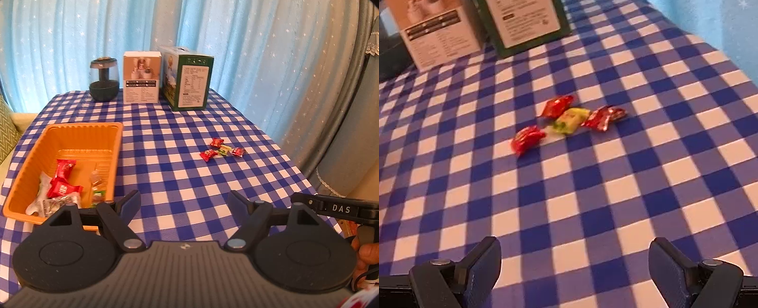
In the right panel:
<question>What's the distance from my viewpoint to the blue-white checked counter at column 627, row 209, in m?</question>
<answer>0.316 m</answer>
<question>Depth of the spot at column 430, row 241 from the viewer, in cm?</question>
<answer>35.0 cm</answer>
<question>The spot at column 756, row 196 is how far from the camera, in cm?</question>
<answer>28.2 cm</answer>
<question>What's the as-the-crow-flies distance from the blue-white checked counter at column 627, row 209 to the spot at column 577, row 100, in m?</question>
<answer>0.182 m</answer>
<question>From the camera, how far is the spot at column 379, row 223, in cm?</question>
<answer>39.0 cm</answer>
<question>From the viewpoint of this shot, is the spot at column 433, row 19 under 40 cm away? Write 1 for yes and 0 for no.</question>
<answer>0</answer>
